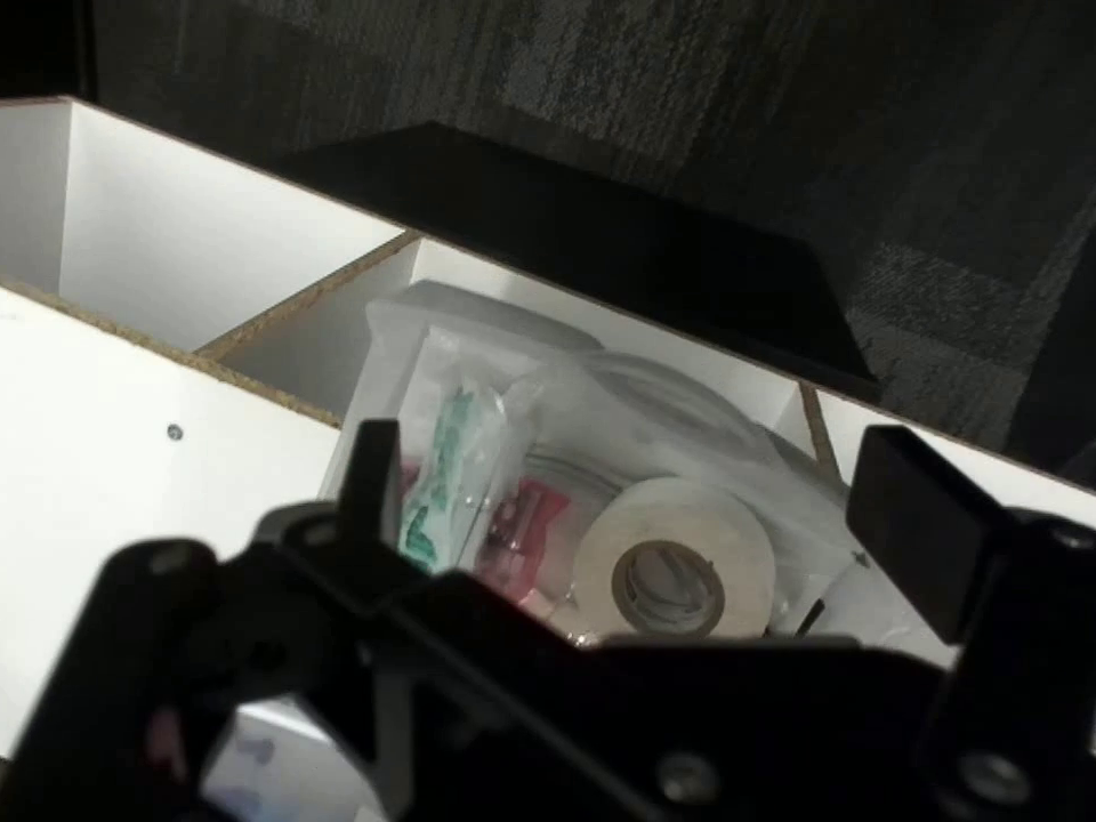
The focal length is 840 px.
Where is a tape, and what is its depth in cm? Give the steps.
Pixel: (702, 536)
Opposite edges: (574, 559), (775, 556)
Size in the image = sqrt((775 - 574)^2 + (559 - 556)^2) = 201 px
Physical size: about 4.9 cm
Distance = focal length * physical size / size in the image = 840 * 4.9 / 201 = 20.5 cm
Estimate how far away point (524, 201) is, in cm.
80.6
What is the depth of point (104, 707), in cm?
8.2
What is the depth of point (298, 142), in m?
1.150
